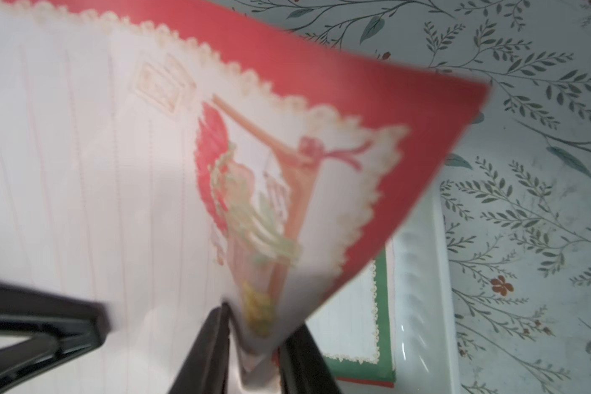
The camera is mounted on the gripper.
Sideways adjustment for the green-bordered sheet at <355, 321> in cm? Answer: right: 8.3 cm
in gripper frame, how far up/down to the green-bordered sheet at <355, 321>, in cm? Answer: down: 13.5 cm
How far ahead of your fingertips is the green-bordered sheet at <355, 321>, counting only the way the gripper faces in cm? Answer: 9.9 cm
